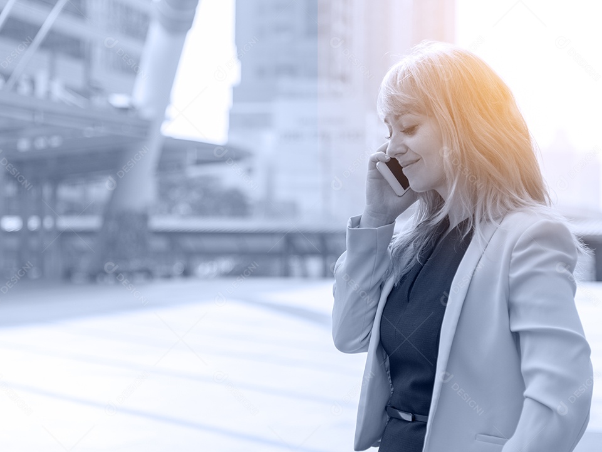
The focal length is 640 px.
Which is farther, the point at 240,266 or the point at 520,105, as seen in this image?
the point at 240,266

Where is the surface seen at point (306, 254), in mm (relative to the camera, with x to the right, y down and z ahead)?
(222, 1140, 25145)

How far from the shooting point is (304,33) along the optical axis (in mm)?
28379

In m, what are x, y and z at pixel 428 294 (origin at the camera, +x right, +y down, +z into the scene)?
(0.27, 0.14, 1.35)

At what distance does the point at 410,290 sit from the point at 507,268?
0.99 ft

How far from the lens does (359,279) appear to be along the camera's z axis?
1.49 metres

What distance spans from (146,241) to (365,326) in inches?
684

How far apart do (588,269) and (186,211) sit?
2319 centimetres

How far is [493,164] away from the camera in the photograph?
4.10 ft

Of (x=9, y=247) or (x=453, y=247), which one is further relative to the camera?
(x=9, y=247)

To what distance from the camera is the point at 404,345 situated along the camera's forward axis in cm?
134

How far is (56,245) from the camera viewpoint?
19.7 m

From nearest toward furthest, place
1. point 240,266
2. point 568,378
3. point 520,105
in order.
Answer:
point 568,378, point 520,105, point 240,266

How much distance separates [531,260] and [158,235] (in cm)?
2419

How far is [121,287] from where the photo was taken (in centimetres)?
1617

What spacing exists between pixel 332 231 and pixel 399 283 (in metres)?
23.5

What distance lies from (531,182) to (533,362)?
0.38 m

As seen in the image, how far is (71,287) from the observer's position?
52.2 feet

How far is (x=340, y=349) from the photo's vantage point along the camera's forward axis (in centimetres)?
158

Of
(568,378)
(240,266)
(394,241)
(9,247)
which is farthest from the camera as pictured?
(240,266)

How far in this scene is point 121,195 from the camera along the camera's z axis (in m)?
18.0

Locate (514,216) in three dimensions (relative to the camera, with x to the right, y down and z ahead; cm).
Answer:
(40, -2, 120)

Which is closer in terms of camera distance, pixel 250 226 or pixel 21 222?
pixel 21 222
